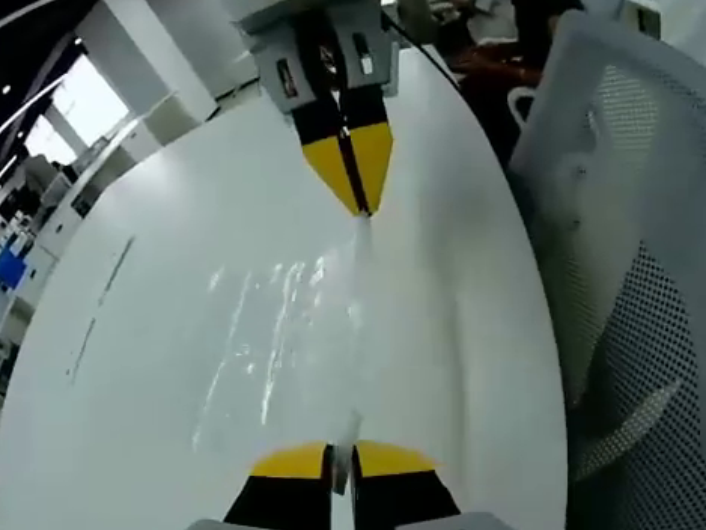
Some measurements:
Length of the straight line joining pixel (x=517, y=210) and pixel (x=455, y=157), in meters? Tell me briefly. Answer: Straight-line distance, pixel (x=517, y=210) to pixel (x=455, y=157): 0.094 meters.
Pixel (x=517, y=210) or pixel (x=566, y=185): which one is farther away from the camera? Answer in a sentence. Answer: In this photo, of pixel (x=517, y=210) and pixel (x=566, y=185), the more distant one is pixel (x=517, y=210).
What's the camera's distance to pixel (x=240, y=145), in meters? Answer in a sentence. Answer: The scene depth at pixel (x=240, y=145) is 0.519 meters.
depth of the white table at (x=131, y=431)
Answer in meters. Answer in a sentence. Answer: From the lens, the white table at (x=131, y=431) is about 0.229 meters away.
